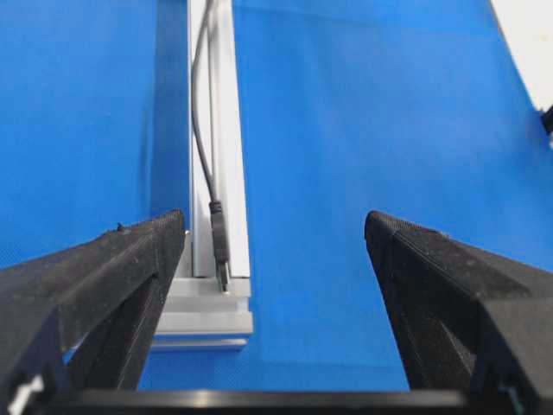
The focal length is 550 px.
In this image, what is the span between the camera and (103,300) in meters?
0.098

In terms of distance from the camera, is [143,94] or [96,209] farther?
[143,94]

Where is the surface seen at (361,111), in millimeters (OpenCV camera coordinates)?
(71, -69, 414)

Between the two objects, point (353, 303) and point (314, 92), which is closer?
point (353, 303)

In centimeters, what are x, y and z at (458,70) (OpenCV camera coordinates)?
(16.3, -11.4, 46.7)

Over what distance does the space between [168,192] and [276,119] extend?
0.100 m

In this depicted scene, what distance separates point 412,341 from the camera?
0.125m

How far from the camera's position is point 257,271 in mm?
324

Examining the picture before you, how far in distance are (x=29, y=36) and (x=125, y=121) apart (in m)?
0.095

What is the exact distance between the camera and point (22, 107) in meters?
0.345

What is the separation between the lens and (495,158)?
421mm

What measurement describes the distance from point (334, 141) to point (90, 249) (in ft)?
0.989

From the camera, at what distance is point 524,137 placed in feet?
1.449

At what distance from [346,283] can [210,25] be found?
20.7cm

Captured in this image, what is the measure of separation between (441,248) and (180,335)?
0.190m

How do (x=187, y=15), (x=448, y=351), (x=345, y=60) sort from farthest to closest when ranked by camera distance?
(x=345, y=60) → (x=187, y=15) → (x=448, y=351)

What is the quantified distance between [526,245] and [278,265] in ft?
0.598

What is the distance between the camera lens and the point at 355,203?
0.367 meters

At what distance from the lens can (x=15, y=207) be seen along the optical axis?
1.016 ft

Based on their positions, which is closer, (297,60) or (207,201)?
(207,201)

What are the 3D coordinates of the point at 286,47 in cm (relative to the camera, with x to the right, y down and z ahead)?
(1.6, -12.2, 43.2)

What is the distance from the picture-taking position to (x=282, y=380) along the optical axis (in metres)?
0.294

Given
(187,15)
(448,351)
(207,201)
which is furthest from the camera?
(187,15)
